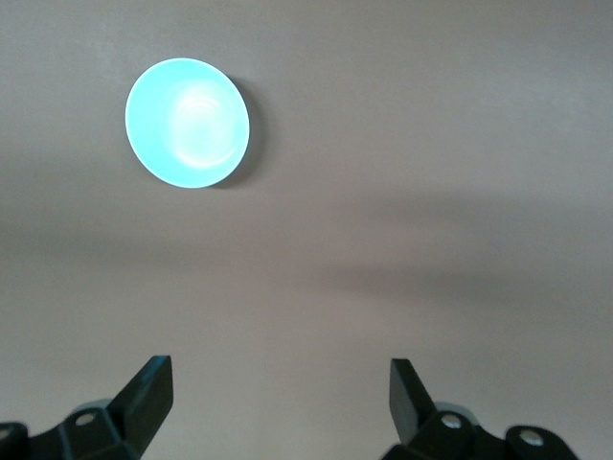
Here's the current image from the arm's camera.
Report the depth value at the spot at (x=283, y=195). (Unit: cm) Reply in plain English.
The camera sees the spot at (x=283, y=195) at a depth of 41.7 centimeters.
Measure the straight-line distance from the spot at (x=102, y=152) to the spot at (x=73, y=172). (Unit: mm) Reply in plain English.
The spot at (x=73, y=172) lies at a distance from the spot at (x=102, y=152) of about 44 millimeters.
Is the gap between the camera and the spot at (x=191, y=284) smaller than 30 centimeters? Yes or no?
No.
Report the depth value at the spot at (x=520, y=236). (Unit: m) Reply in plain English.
Seen from the camera, the spot at (x=520, y=236) lies at a depth of 0.421 meters.
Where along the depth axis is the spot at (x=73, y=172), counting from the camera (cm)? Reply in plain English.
In camera coordinates, the spot at (x=73, y=172) has a depth of 41.5 centimeters.
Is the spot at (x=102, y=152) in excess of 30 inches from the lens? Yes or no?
No.
